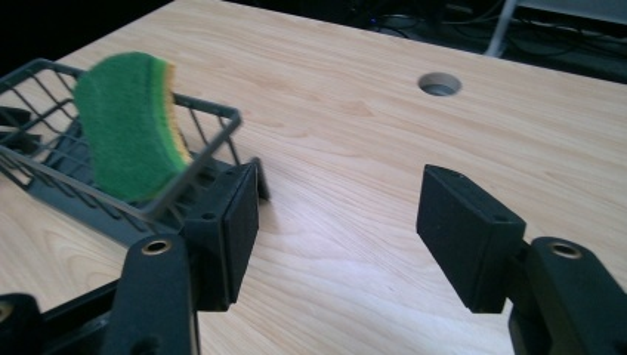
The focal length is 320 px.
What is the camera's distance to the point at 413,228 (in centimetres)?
26.3

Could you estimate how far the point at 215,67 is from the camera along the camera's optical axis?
1.479ft

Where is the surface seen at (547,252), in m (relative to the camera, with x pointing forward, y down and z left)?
(0.066, 0.015, -0.049)

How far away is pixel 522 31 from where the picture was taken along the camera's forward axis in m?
1.664

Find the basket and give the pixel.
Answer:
(215,114)

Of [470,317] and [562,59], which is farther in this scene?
[562,59]

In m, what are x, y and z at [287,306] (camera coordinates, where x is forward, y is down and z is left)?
(0.230, 0.092, 0.018)

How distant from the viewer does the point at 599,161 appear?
291mm

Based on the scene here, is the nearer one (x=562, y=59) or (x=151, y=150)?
(x=151, y=150)

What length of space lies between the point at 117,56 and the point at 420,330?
275 mm

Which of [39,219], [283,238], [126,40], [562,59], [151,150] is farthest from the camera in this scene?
[562,59]

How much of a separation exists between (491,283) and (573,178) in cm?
28.1

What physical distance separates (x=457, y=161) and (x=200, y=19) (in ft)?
1.620

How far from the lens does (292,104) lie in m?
0.382

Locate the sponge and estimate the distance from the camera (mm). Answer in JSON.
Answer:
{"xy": [132, 123], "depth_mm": 212}

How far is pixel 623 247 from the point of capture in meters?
0.239

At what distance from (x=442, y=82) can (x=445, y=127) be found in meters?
0.098

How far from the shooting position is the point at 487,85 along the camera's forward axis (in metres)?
0.375

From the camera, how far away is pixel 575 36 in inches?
61.96
